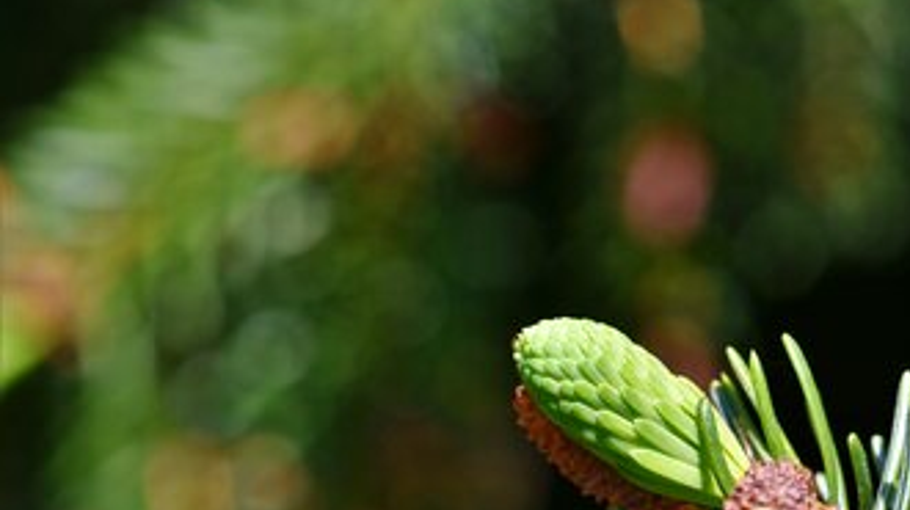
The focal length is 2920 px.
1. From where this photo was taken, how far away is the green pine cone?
Approximately 30.5 cm
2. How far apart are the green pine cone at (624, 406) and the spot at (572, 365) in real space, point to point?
Approximately 0.7 cm
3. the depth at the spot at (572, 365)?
Approximately 30.3 cm
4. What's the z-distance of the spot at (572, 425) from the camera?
Approximately 30.3 cm
